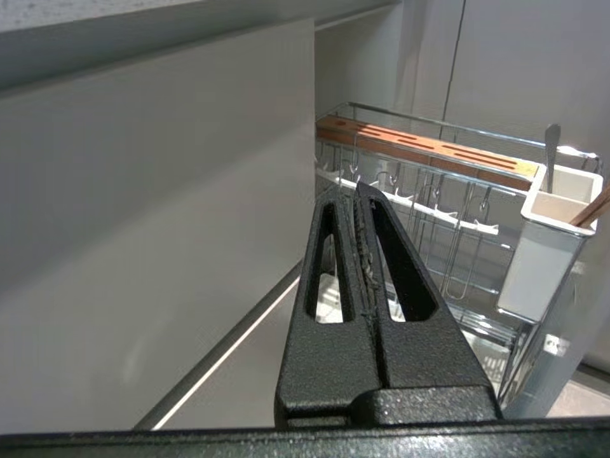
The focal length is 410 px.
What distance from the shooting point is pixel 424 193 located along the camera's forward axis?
0.68 m

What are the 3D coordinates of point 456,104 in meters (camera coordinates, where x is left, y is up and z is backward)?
(-0.279, 0.229, -0.755)

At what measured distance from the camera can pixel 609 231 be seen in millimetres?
464

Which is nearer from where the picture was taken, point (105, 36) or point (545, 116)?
point (105, 36)

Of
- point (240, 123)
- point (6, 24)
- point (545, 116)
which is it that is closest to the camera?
point (6, 24)

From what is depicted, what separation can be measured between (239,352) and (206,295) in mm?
136

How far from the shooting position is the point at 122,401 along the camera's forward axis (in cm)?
39.1

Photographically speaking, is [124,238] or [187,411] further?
[187,411]

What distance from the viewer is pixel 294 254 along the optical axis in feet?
1.94

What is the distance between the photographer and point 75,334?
1.039 ft

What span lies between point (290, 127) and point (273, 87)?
6.0 cm

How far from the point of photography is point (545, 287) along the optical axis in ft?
1.68

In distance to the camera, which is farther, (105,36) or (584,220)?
(584,220)

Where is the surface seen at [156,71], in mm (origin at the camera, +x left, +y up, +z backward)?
(106, 112, -298)

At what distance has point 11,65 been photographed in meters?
0.22

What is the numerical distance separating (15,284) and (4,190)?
0.06 metres

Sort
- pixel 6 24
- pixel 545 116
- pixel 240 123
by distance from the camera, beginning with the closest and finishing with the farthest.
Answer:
pixel 6 24, pixel 240 123, pixel 545 116

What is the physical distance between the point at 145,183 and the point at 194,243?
0.09m

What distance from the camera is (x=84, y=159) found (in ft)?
0.90

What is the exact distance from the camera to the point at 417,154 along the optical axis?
632mm

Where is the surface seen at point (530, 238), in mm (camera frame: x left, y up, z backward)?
(-272, -11, -488)

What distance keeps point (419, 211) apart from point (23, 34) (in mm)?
537

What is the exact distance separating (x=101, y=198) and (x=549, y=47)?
679mm
